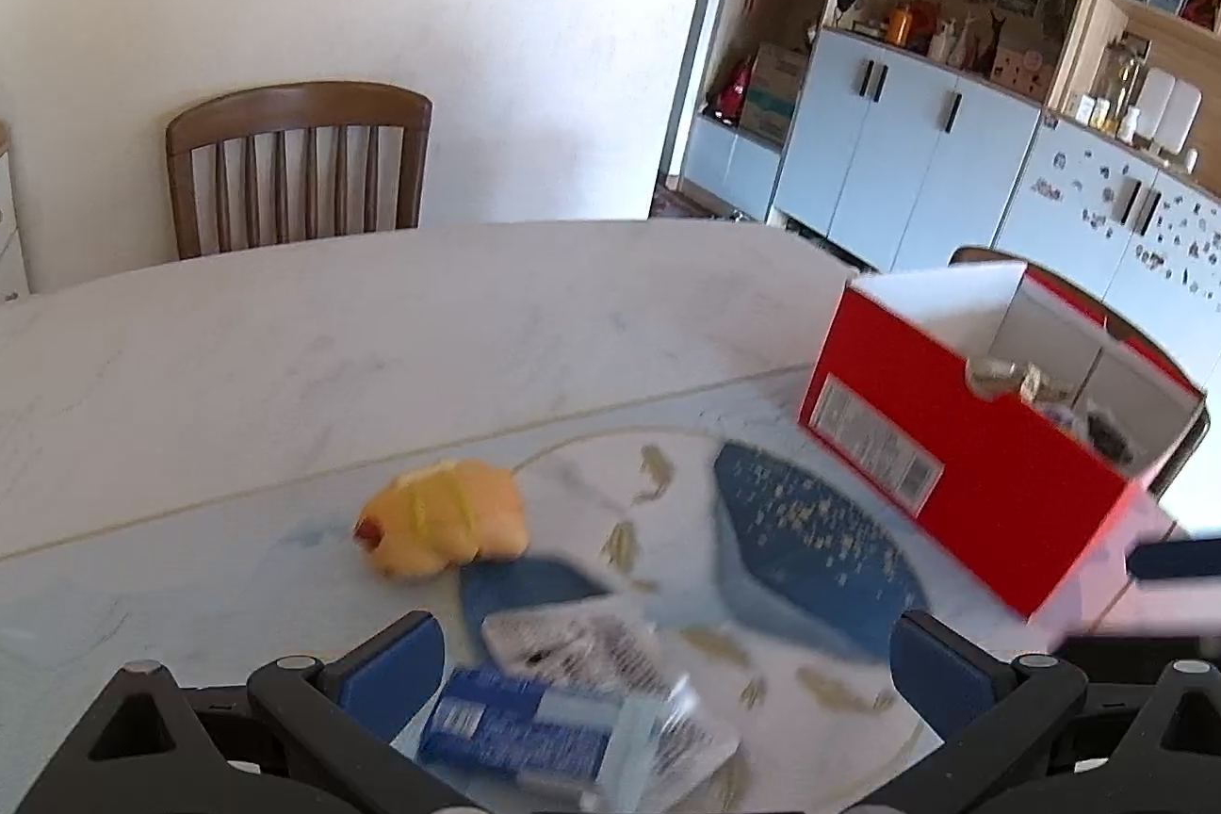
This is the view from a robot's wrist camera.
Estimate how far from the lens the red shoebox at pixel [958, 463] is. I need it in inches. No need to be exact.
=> 15
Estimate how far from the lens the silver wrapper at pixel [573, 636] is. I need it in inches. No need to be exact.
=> 11
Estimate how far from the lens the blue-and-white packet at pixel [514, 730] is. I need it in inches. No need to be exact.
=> 9
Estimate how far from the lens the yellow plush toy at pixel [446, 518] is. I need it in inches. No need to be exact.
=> 11
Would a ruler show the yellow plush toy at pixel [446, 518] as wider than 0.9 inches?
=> yep
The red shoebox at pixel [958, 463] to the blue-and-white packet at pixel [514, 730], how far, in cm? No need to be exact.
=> 28
